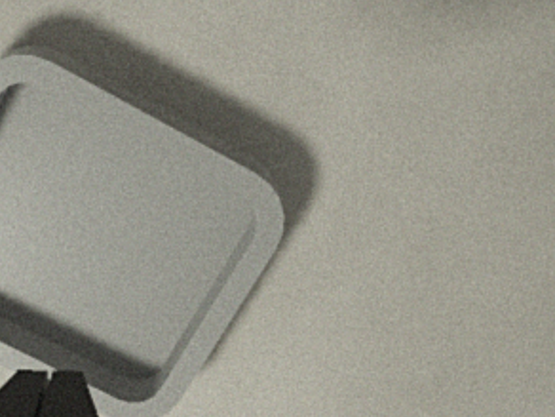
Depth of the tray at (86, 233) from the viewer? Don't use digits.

Twenty-five centimetres.

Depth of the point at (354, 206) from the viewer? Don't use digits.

Twenty-six centimetres.

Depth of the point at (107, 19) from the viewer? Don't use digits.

Twenty-four centimetres.

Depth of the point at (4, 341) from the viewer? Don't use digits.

Twenty-five centimetres.

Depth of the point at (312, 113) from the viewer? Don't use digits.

Twenty-five centimetres.

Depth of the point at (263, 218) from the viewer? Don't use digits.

Twenty-four centimetres.

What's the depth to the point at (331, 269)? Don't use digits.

Twenty-seven centimetres.

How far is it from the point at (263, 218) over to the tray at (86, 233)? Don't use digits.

Five centimetres.

